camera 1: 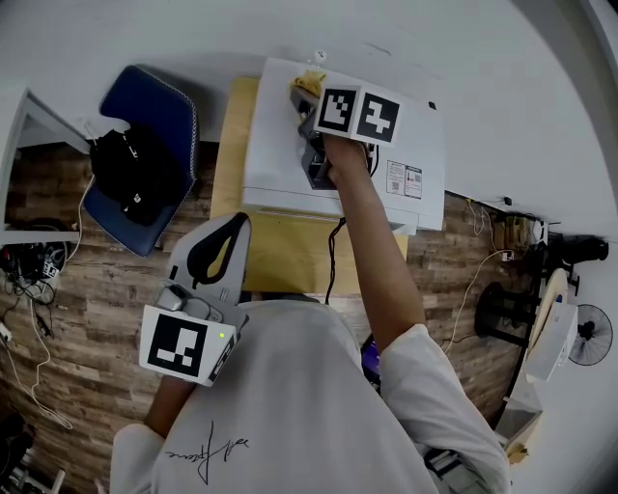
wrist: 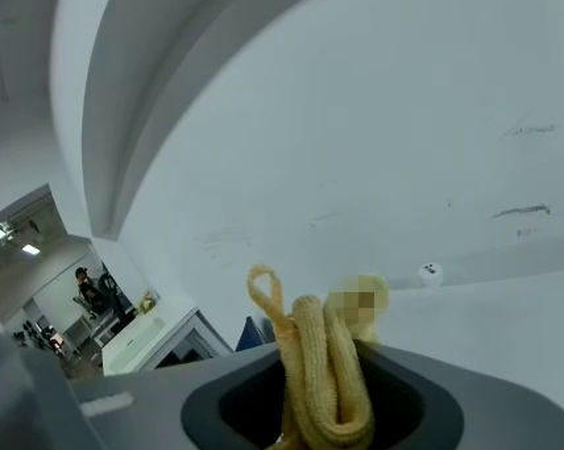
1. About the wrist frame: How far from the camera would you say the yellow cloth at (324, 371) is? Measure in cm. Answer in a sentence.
The range from the camera to the yellow cloth at (324, 371) is 7.2 cm.
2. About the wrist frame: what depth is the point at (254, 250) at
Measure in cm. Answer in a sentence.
The camera's distance to the point at (254, 250) comes out to 46.5 cm.
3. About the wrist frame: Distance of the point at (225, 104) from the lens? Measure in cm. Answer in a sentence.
The camera is separated from the point at (225, 104) by 34.1 cm.
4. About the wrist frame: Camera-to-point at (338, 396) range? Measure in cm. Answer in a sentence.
From the lens, the point at (338, 396) is about 6.6 cm away.
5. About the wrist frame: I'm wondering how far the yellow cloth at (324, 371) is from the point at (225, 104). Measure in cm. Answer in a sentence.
The distance separating the point at (225, 104) and the yellow cloth at (324, 371) is roughly 40.7 cm.
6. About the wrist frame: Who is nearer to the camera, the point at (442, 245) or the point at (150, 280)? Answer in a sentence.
Of the two, the point at (442, 245) and the point at (150, 280), the one nearest the camera is the point at (442, 245).
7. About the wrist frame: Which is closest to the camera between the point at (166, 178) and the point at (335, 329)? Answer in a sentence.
Comparing the point at (166, 178) and the point at (335, 329), the smaller distance from the camera belongs to the point at (335, 329).
